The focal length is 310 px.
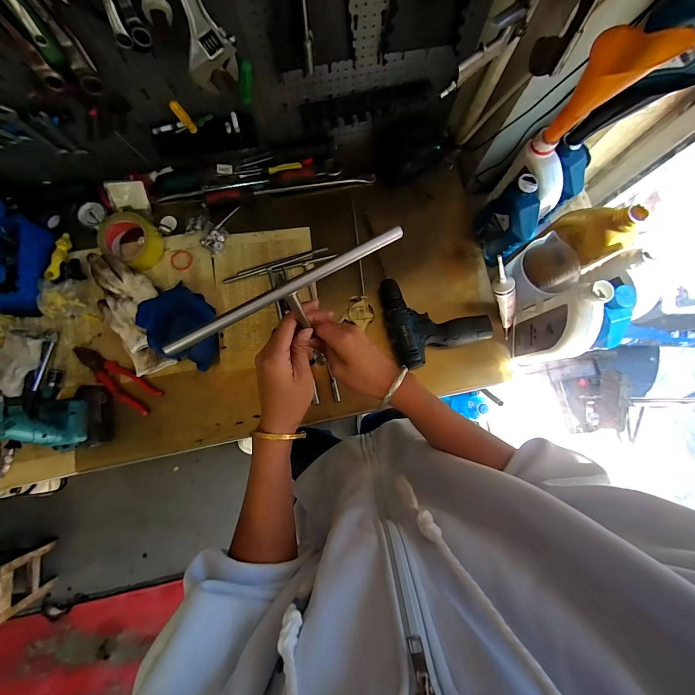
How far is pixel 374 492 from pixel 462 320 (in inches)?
14.70

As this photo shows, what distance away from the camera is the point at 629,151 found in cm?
81.4

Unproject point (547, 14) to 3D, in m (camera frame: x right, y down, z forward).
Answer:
(0.317, -0.529, 0.498)

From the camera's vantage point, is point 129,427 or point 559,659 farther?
point 129,427

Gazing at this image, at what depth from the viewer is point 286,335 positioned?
1.011ft

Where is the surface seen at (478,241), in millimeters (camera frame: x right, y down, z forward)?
(291, -235, 698)

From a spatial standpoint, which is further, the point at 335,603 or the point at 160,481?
the point at 160,481

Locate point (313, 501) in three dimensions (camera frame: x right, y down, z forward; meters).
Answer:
(-0.052, 0.237, 0.483)

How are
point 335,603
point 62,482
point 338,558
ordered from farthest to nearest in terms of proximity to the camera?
1. point 62,482
2. point 338,558
3. point 335,603

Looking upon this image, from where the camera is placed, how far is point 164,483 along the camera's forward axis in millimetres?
1366

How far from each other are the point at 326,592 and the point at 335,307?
484mm

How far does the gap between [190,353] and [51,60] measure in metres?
0.437

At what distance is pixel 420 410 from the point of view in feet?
1.203

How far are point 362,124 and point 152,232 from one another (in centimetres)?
49.5

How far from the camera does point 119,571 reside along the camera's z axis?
131.5cm

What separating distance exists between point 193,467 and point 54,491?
55.4cm

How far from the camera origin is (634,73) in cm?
38.4

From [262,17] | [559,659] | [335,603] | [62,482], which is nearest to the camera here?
[559,659]

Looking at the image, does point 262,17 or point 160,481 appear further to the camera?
point 160,481

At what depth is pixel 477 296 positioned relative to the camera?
67.1cm

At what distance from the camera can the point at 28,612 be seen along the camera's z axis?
121.0cm

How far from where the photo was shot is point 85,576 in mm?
1287

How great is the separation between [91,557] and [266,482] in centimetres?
155.6
